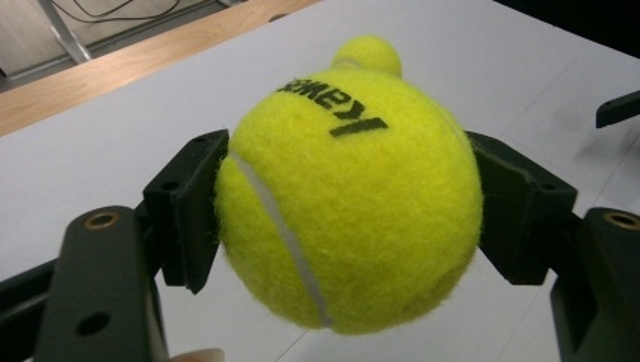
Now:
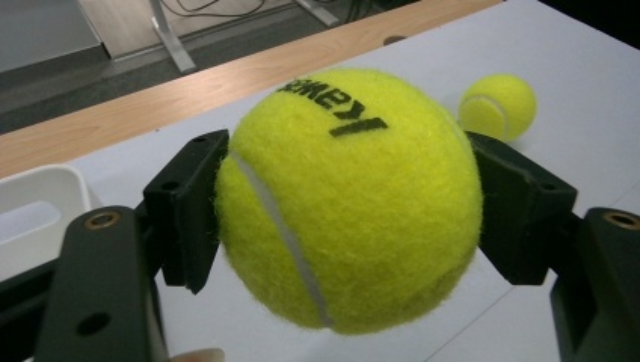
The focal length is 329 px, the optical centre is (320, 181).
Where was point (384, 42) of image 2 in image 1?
[269, 20]
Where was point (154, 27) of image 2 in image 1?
[56, 38]
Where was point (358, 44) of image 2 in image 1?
[242, 26]
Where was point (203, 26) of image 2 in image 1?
[113, 32]
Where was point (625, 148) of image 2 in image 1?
[497, 98]
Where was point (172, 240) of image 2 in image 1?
on the gripper
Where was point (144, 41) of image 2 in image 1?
[45, 54]
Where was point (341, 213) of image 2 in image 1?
moved
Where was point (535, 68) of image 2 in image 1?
[415, 31]
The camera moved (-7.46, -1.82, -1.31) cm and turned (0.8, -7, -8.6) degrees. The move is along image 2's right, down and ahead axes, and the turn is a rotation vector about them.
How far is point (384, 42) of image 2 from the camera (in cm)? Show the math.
Same point in image 1: (269, 20)
Lens distortion: small
Without the rotation = (269, 20) rotated by (-0.8, 7, 8.6) degrees = (334, 24)
Parallax in x = 334 - 384 = -50 px
Pixels from centre = 334 - 320 = 14 px
Depth = (focal length · move right - pixels from centre · move ahead) / parallax = (329 · (-7.46) - 14 · (-1.31)) / (-50) = (-2454.34 - (-18.34)) / (-50) = -2436 / (-50) = 48.7 cm
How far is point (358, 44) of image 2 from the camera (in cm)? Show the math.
Same point in image 1: (242, 26)
Lens distortion: small
Without the rotation = (242, 26) rotated by (-0.8, 7, 8.6) degrees = (307, 27)
Parallax in x = 307 - 358 = -51 px
Pixels from centre = 307 - 320 = -13 px
Depth = (focal length · move right - pixels from centre · move ahead) / parallax = (329 · (-7.46) - (-13) · (-1.31)) / (-51) = (-2454.34 - 17.03) / (-51) = -2471.37 / (-51) = 48.5 cm
